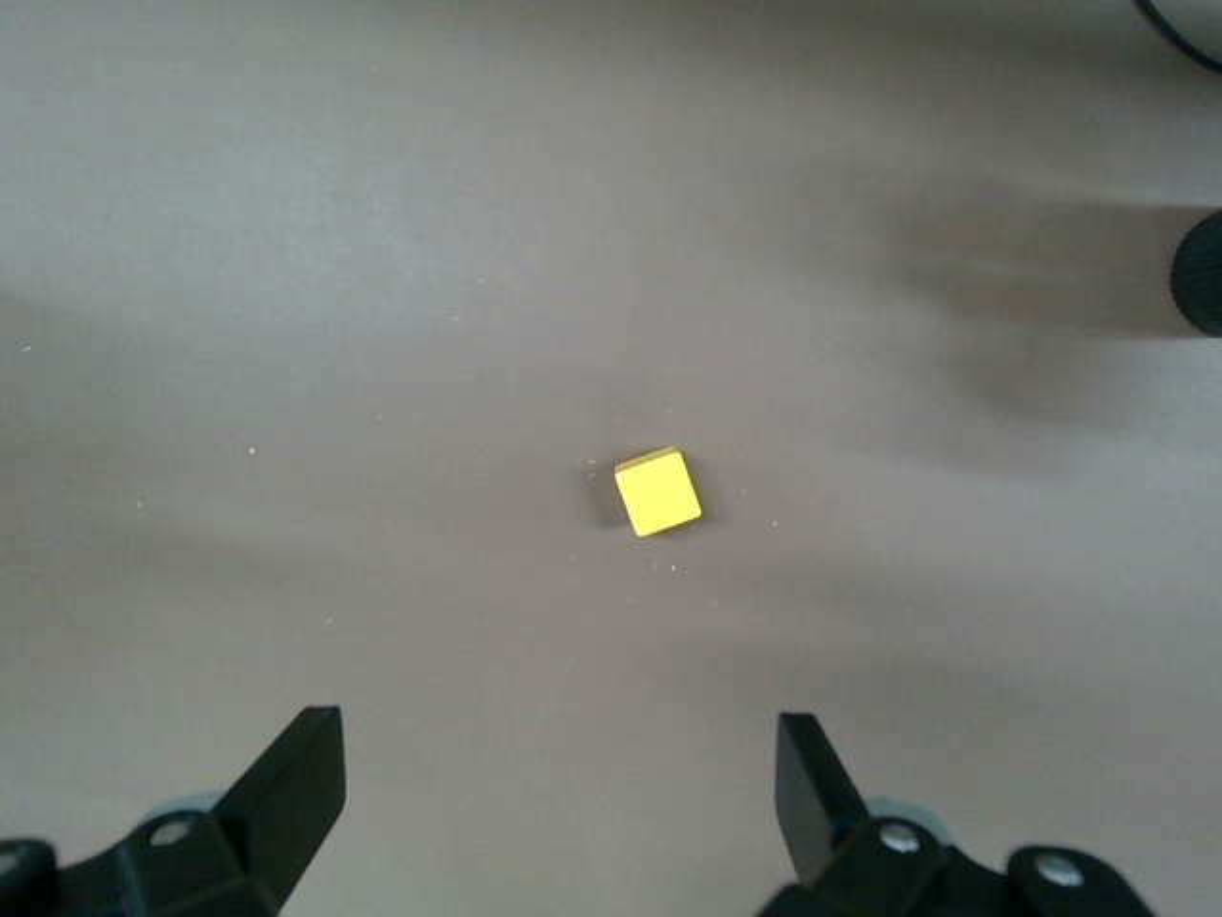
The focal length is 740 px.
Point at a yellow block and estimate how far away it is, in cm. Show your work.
Position in the image: (655, 482)
Edge pixels: (644, 455), (670, 527)
Span in pixels = √((670 − 644)² + (527 − 455)²) = 77 px
Real span ≈ 5.4 cm
Depth = focal length × real span / span in pixels = 740 × 5.4 / 77 = 51.9 cm
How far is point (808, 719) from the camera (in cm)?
14.0
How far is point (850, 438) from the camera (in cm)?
56.9
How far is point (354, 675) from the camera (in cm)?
59.8
